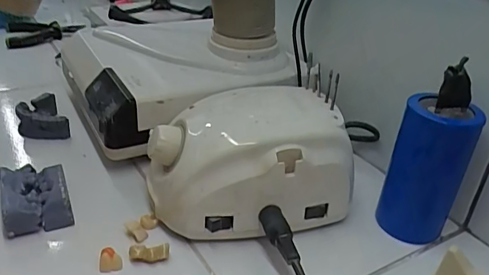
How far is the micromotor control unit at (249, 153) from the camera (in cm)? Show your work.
Edge pixels: (150, 162), (353, 162)
Real size ≈ 14.8 cm
Size in pixels = 353 − 150 = 203 px
Focal length ≈ 440 px
Depth = focal length × real size / size in pixels = 440 × 14.8 / 203 = 32.1 cm
